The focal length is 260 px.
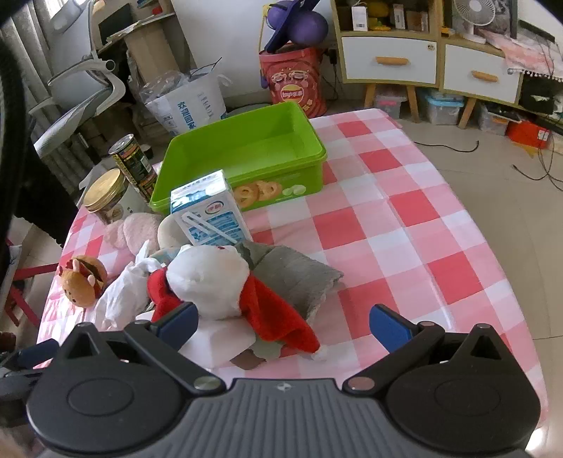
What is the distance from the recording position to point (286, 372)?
0.748 ft

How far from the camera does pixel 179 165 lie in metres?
0.437

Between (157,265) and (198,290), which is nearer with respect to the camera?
(198,290)

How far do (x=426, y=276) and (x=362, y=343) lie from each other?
103 millimetres

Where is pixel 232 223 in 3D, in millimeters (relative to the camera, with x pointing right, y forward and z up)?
(-55, 278, 23)

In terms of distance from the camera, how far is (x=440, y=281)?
0.246 meters

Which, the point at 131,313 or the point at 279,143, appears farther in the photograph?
the point at 279,143

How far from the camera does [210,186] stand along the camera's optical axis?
252mm

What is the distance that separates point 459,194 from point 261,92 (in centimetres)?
108.4

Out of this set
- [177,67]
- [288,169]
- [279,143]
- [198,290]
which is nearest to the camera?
[198,290]

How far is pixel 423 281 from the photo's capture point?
252 mm

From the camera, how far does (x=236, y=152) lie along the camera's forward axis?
472 mm

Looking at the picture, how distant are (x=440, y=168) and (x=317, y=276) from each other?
0.781m

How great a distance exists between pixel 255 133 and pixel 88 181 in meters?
1.183

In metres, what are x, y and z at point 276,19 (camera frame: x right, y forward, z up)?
(-0.029, 0.729, 0.864)

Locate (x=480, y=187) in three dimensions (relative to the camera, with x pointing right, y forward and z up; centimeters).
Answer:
(65.8, 68.3, 19.0)

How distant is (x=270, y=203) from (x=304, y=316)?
0.186 m

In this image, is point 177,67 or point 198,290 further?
point 177,67

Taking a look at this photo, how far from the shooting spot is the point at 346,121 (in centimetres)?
47.0

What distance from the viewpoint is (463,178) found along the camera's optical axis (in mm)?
719

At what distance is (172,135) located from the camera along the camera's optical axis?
3.676 feet

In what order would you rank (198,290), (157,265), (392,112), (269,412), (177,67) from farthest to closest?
(177,67)
(392,112)
(157,265)
(198,290)
(269,412)

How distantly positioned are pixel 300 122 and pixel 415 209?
0.241m
